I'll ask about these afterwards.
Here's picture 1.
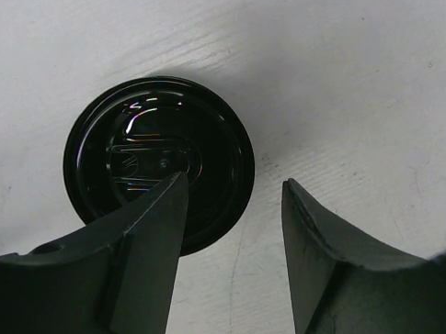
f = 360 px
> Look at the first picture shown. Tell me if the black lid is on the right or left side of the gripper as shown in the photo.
left
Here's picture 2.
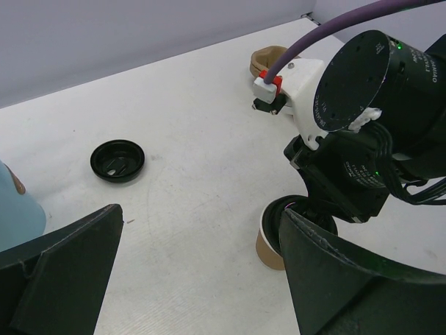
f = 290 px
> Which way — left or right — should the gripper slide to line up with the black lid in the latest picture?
left
